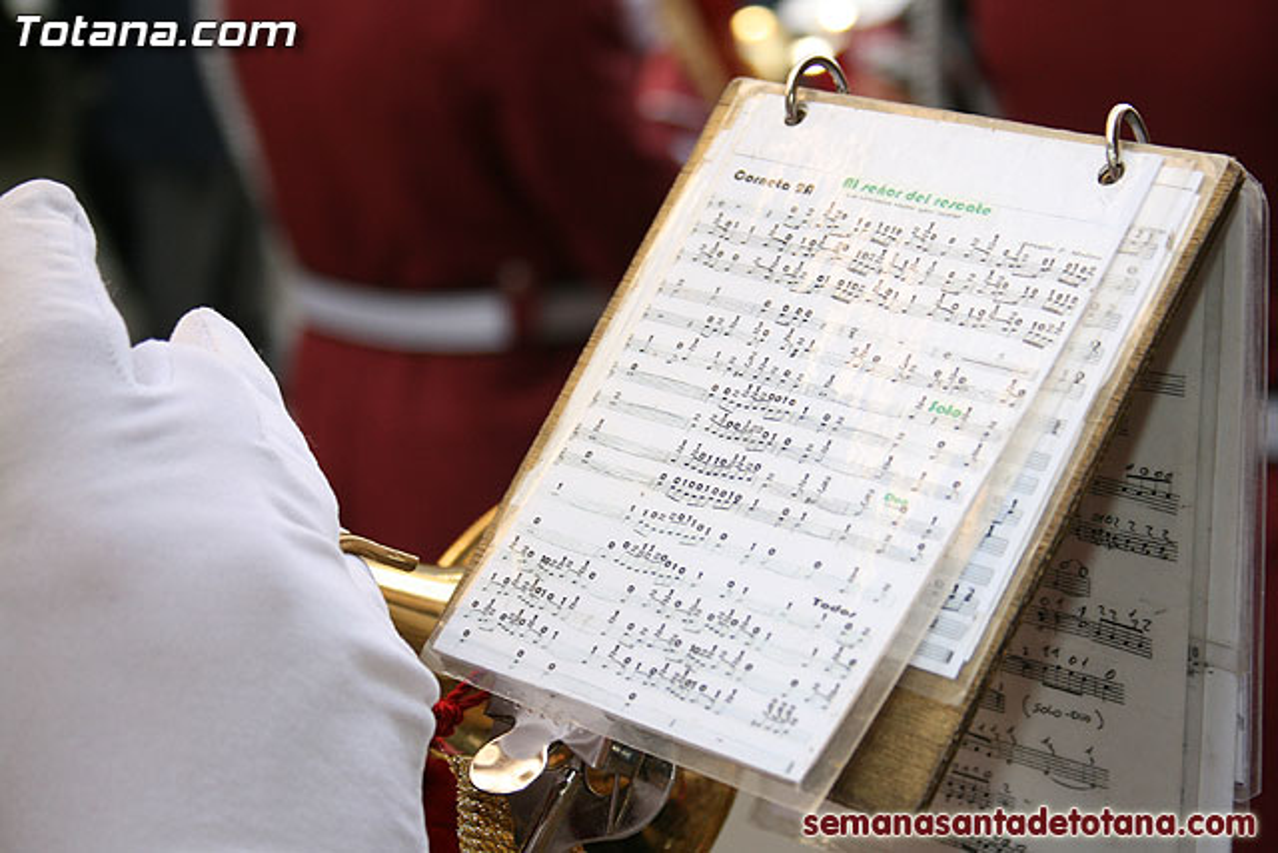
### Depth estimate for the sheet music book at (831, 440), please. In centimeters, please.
approximately 71.1 cm

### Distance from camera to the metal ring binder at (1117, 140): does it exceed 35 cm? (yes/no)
yes

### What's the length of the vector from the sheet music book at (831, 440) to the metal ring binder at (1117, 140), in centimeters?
approximately 11.7 cm

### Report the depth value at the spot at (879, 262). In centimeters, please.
approximately 73.0 cm

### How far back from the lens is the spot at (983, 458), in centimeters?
approximately 69.0 cm

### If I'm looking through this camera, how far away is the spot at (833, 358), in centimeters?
approximately 72.1 cm

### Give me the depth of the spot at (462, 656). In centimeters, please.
approximately 73.3 cm

